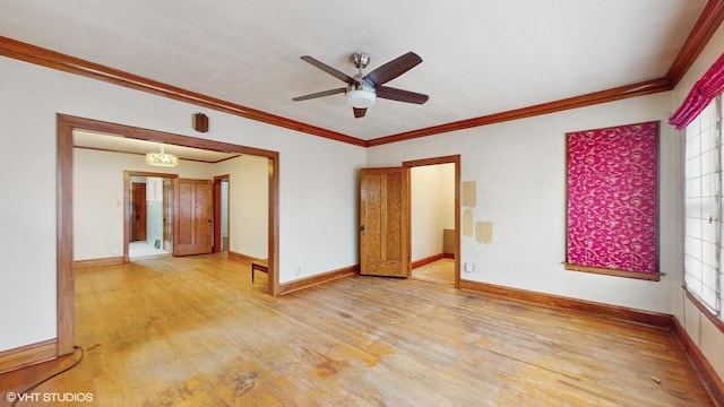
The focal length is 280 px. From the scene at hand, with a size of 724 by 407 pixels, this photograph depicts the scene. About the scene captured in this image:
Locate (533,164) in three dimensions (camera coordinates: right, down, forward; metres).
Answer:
(2.32, -0.53, 3.75)

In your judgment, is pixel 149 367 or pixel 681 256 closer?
pixel 149 367

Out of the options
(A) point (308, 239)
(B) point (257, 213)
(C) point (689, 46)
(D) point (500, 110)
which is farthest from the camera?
(B) point (257, 213)

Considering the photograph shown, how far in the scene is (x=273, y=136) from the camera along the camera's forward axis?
4.12m

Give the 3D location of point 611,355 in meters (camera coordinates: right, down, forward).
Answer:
(2.19, 1.34, 2.43)

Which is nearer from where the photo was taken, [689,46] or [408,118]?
[689,46]

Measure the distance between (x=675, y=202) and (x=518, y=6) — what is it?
275 cm

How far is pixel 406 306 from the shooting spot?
12.0ft

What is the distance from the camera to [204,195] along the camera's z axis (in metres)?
7.67

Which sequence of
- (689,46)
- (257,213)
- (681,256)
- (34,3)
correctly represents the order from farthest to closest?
(257,213) → (681,256) → (689,46) → (34,3)

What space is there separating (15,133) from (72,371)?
1993 millimetres

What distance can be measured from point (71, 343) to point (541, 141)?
5.55 m

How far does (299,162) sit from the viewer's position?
450 centimetres

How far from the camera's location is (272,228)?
4.11 m

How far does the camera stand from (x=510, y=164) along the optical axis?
393 centimetres

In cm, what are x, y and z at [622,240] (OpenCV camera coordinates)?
(296, 42, 314)

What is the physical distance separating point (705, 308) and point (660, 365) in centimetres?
58

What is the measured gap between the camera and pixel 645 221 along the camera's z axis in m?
3.01

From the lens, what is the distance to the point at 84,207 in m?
6.03

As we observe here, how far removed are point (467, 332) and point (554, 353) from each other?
2.45ft

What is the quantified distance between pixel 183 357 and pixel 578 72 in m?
4.59

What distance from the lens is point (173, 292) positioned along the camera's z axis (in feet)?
13.9

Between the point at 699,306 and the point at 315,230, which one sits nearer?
the point at 699,306
